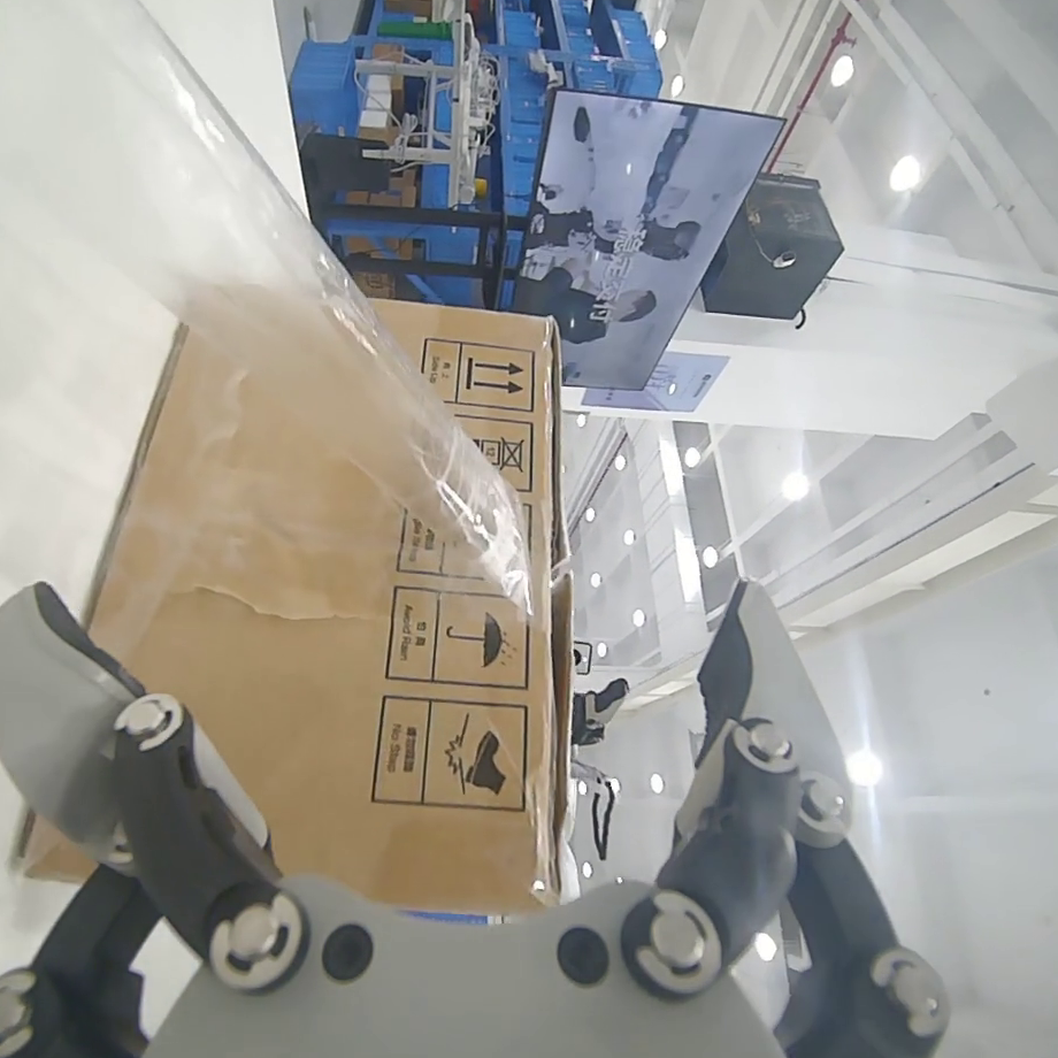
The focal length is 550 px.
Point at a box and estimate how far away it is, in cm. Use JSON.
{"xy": [416, 784], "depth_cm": 17.2}
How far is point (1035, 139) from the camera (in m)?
2.990
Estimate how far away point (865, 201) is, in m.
3.906
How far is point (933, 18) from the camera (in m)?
3.133
